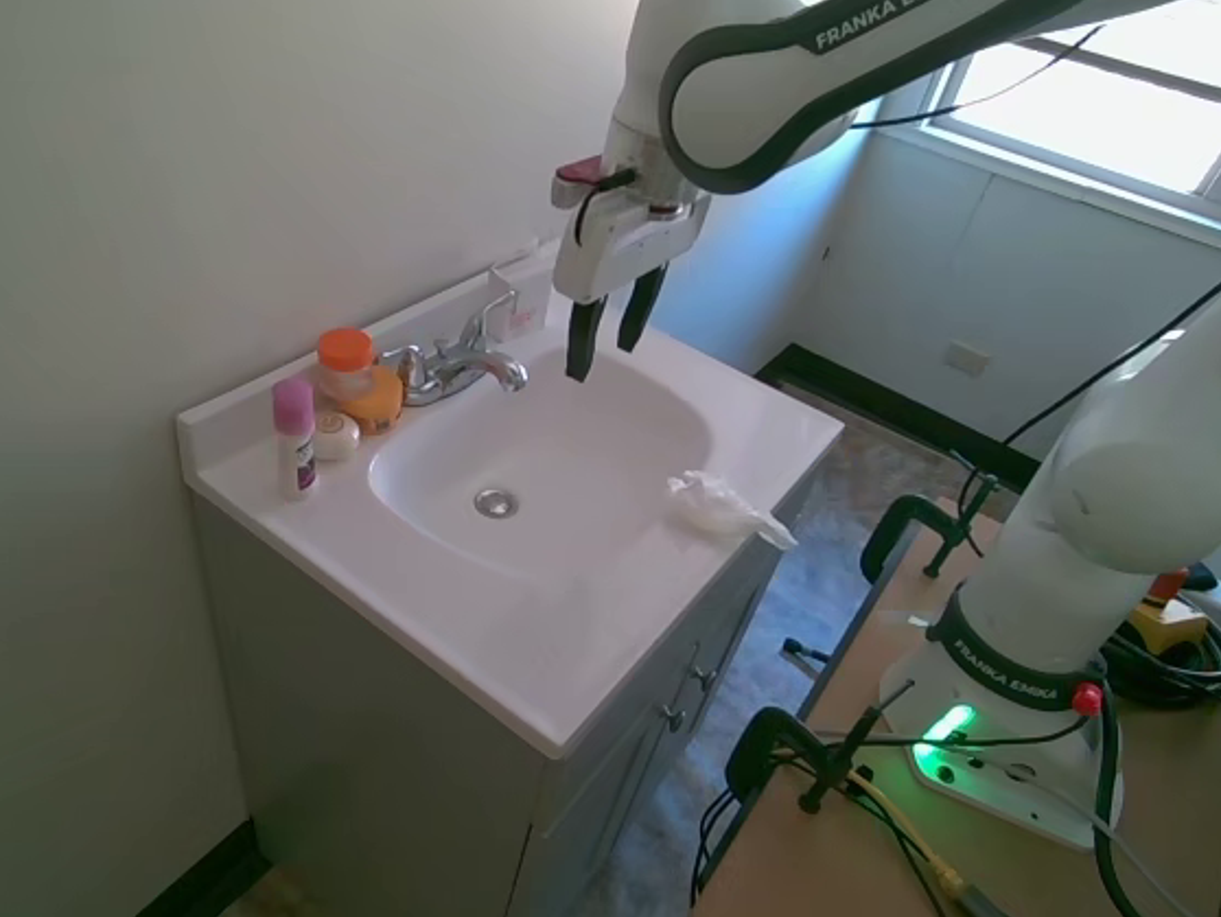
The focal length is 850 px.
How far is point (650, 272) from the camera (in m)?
0.80
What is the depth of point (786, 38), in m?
0.51
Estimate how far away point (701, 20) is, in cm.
60.0
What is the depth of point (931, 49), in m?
0.48
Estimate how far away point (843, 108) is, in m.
0.51
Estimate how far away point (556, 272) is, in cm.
68.9
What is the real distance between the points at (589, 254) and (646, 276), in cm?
15.1
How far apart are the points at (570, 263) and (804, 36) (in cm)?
23.5
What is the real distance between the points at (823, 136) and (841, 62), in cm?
8.9
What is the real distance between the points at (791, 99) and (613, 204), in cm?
17.8
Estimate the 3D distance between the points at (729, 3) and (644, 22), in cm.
6.2
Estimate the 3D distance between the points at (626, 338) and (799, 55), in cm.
36.0
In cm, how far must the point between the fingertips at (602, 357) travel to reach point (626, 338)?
4.0
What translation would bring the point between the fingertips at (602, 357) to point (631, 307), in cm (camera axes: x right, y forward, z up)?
2.8, 0.2, 4.9
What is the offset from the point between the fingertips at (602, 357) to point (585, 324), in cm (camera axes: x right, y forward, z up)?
-2.2, -7.6, 1.6
